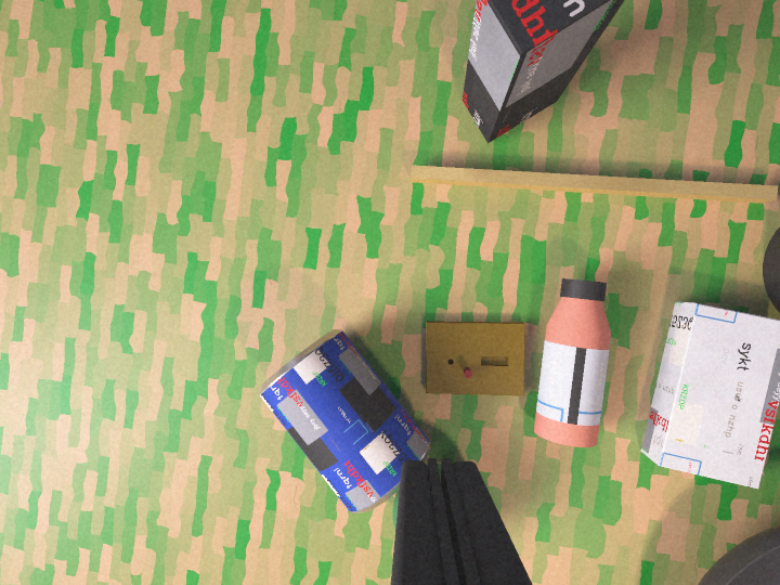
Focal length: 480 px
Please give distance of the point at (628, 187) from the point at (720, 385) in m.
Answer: 0.15
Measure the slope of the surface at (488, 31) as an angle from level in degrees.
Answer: 90
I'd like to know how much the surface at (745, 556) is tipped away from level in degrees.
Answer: 86
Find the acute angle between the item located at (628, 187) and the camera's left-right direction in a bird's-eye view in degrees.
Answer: 5
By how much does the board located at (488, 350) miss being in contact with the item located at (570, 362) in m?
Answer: 0.01
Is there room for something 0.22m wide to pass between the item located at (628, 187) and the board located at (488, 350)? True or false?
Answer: false
